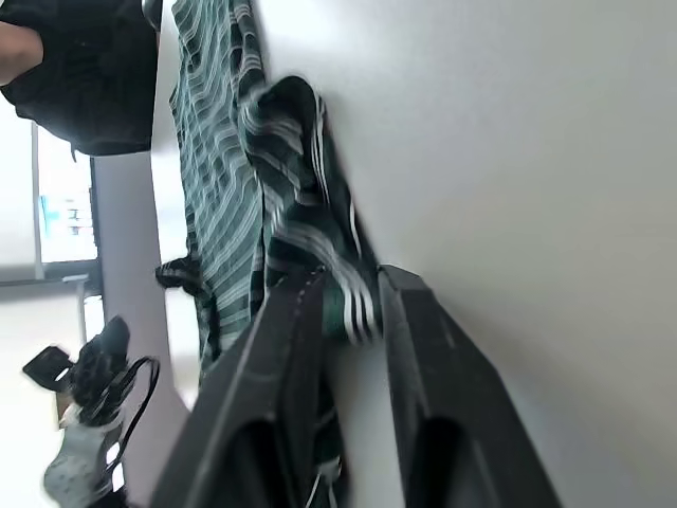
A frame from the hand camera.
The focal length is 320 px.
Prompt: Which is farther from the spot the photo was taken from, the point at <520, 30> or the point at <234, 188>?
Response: The point at <234, 188>

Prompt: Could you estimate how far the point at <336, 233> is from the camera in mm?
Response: 124 millimeters

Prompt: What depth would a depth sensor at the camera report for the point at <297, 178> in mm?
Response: 131 millimeters

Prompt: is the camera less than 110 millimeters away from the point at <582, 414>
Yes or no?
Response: Yes

